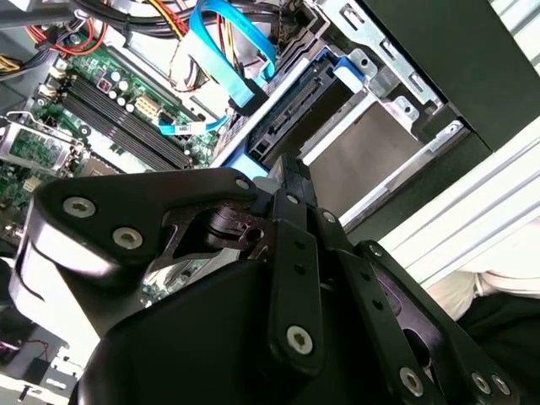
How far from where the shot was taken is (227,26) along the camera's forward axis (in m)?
0.230

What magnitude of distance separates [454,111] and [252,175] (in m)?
0.113

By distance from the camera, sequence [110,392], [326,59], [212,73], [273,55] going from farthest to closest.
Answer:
[273,55] > [326,59] > [212,73] > [110,392]

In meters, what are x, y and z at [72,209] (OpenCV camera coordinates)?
(-0.042, 0.002, 0.070)

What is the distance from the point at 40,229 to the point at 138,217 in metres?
0.019

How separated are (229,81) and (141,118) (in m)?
0.216

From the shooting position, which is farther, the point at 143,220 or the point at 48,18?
the point at 48,18

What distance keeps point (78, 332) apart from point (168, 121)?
27.1 centimetres

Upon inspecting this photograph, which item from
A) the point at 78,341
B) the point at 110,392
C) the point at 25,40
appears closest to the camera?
the point at 110,392

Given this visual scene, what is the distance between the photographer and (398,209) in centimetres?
19.4

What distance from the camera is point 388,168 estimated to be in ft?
0.754

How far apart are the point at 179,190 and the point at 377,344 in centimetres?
6.4

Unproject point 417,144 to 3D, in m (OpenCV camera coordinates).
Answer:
(0.083, -0.031, 0.185)

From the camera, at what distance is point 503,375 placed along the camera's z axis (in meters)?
0.088

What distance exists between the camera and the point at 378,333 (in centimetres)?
7.5

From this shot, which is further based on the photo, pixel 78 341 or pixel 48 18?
pixel 48 18

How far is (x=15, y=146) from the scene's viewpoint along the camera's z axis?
1.100 feet

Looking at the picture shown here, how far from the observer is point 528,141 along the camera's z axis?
35.7cm

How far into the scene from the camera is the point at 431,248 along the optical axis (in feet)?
1.418

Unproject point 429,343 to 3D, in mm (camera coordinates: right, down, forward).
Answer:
(47, 42, 97)

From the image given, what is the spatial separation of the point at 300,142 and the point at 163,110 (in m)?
0.179

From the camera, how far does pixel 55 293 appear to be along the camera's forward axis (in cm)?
7.1

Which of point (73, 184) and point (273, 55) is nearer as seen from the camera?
point (73, 184)
